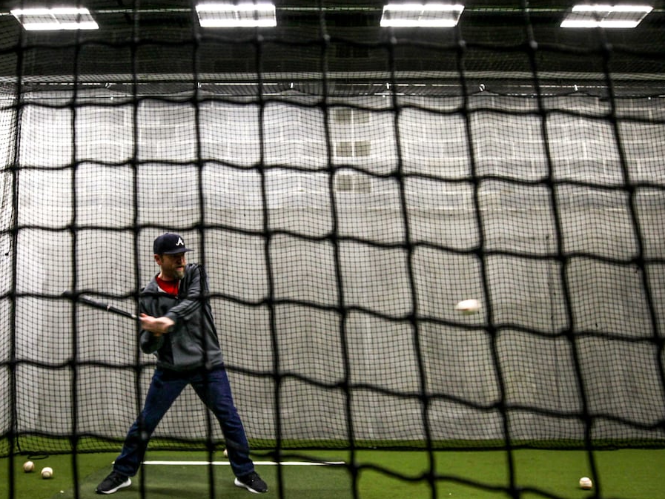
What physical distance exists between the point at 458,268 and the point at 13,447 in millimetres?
4834

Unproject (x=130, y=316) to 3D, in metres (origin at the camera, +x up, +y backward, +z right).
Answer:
(-0.28, -2.33, -0.83)

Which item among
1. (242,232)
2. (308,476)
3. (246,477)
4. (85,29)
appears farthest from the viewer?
(85,29)

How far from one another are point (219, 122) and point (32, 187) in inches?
79.3

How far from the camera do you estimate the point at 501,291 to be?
238 inches

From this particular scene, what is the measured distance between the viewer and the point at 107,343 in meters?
5.58

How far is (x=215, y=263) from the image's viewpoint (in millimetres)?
5794

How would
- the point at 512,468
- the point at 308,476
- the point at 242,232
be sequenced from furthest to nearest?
1. the point at 308,476
2. the point at 242,232
3. the point at 512,468

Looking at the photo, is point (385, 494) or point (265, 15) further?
point (265, 15)

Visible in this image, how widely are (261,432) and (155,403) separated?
2.62 metres

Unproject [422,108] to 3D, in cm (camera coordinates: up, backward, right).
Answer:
(52, -223, 33)

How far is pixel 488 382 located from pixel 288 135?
10.6 feet

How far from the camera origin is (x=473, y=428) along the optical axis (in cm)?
589

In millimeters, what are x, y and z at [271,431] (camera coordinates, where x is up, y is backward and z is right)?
(-1786, -5571, -600)

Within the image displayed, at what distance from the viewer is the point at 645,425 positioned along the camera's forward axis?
6.27 ft

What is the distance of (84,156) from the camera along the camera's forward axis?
5826 millimetres

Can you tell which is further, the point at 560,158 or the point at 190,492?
the point at 560,158

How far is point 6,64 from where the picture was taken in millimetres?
5067

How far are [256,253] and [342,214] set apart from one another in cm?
102

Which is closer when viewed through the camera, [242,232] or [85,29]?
[242,232]

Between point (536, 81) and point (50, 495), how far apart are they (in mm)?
3267

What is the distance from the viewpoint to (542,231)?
20.5 feet

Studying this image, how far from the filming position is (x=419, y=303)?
5.92m
